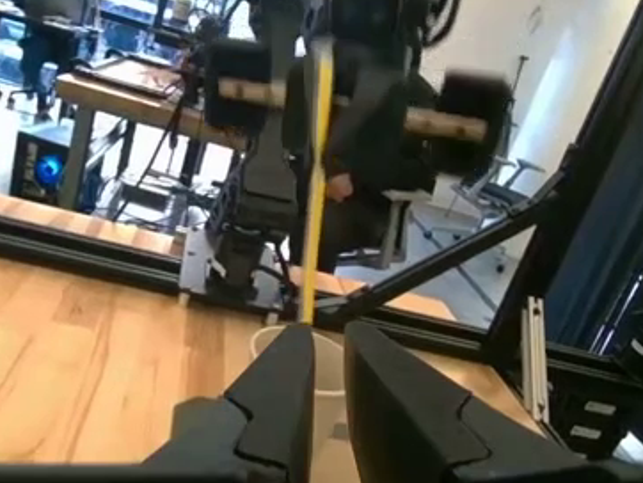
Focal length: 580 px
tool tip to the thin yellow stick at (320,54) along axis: 26.4 centimeters
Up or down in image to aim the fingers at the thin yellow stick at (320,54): up
